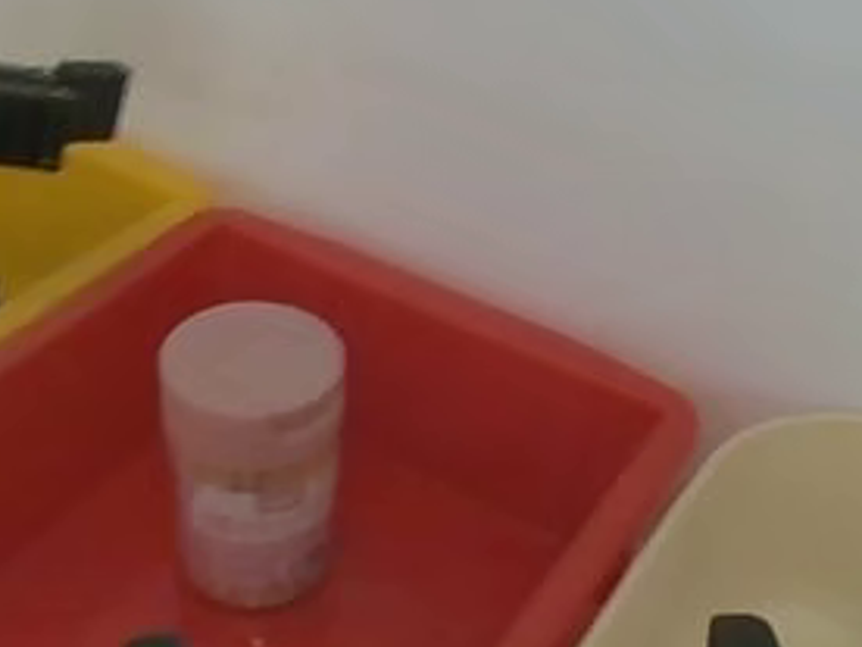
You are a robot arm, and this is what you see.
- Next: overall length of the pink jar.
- 8.9 centimetres
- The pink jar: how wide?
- 4.4 centimetres
